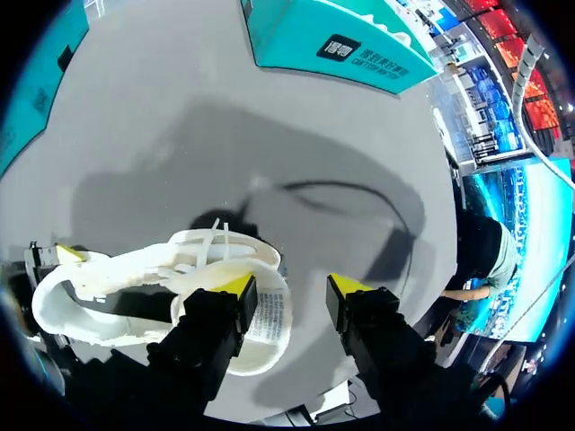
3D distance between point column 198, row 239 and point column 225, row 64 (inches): 9.6
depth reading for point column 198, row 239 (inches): 6.6
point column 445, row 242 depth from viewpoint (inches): 17.2
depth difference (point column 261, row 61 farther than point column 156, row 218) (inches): 1.7
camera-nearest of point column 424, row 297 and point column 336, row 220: point column 336, row 220
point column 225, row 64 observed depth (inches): 8.2
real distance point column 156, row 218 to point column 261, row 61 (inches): 10.0
